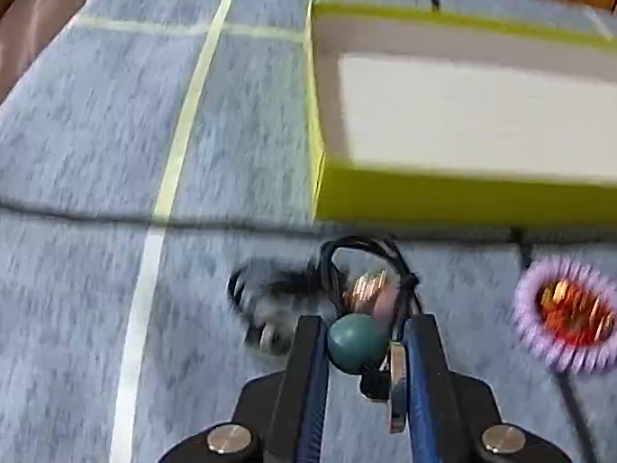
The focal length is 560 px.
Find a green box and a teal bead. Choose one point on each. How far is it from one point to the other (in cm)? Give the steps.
Green box: pixel (533, 67), depth ≈ 35.3 cm
Teal bead: pixel (358, 340), depth ≈ 11.6 cm
Offset across the image ≈ 16.2 cm
Depth offset = 35.3 - 11.6 = 23.7 cm
Total distance = sqrt(offset across the image^2 + depth offset^2) = sqrt(16.2^2 + 23.7^2) = 28.7 cm
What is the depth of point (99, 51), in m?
0.294
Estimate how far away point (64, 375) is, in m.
0.158
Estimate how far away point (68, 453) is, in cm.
14.0
